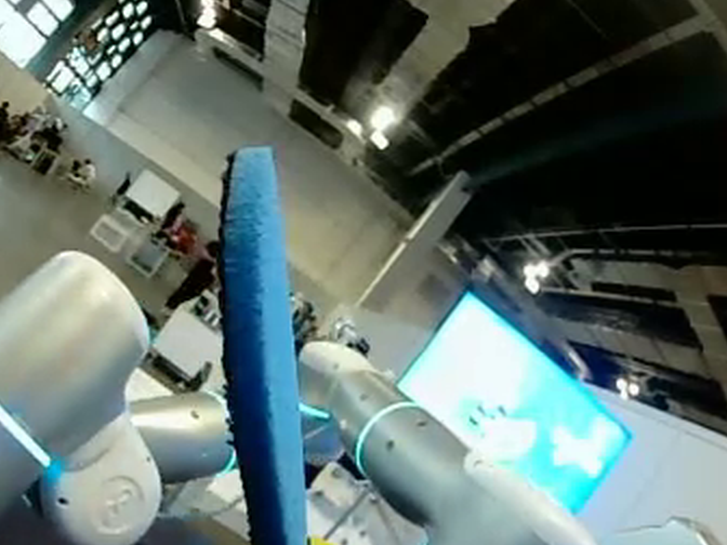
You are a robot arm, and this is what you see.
in the picture how much farther away the spot at pixel column 269, row 11 is than the spot at pixel column 481, row 18

The additional distance from the camera to the spot at pixel column 269, row 11, beyond the spot at pixel column 481, row 18, is 1.84 m.

Which lies at a shorter distance from the camera: the spot at pixel column 533, row 468 or the spot at pixel column 72, row 11?

Between the spot at pixel column 72, row 11 and the spot at pixel column 533, row 468, the nearer to the camera turns out to be the spot at pixel column 533, row 468.

How far into the scene is the spot at pixel column 468, row 401, counting from the camera?

As far as I can tell, the spot at pixel column 468, row 401 is 1.83 m from the camera.

Let me know the depth of the spot at pixel column 507, row 327.

The distance between the lens and the spot at pixel column 507, row 327 is 1.87 m.

Tell me how far into the scene the spot at pixel column 490, row 1 sits, measured from the camera.

The camera depth at the spot at pixel column 490, row 1 is 4.39 m.

Checking: how far is the spot at pixel column 481, row 18 from the spot at pixel column 468, row 401?

The distance separating the spot at pixel column 481, row 18 and the spot at pixel column 468, row 401 is roughly 4.67 m.

